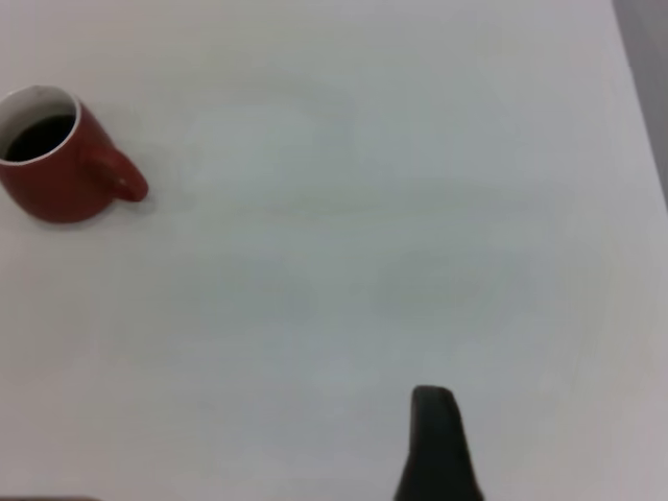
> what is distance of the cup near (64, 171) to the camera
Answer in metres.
0.510 m
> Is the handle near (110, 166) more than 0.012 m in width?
yes
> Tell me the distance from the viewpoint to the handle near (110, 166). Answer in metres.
0.518 m
